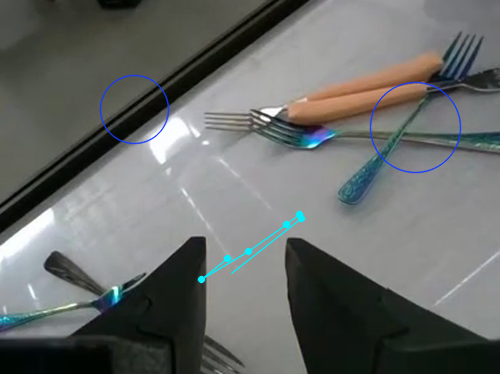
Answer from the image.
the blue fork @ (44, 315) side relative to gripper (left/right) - Left.
